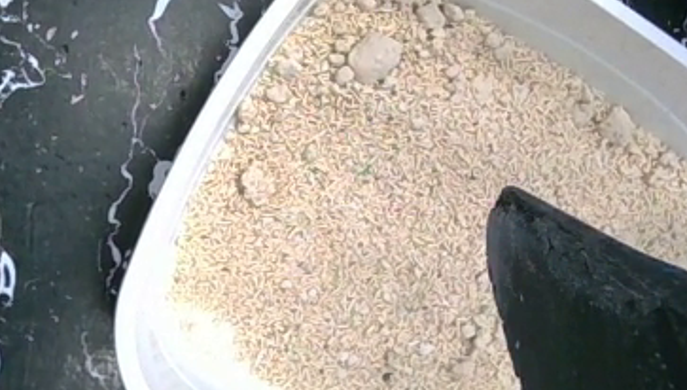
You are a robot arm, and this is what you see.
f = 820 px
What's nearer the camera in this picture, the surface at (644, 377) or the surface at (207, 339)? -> the surface at (644, 377)
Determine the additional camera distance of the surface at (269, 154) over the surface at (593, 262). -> 310mm
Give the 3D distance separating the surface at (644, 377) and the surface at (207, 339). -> 343mm
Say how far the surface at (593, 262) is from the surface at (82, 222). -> 333mm
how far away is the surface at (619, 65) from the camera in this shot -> 444mm
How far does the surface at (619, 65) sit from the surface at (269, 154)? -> 191mm
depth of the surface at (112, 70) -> 402mm
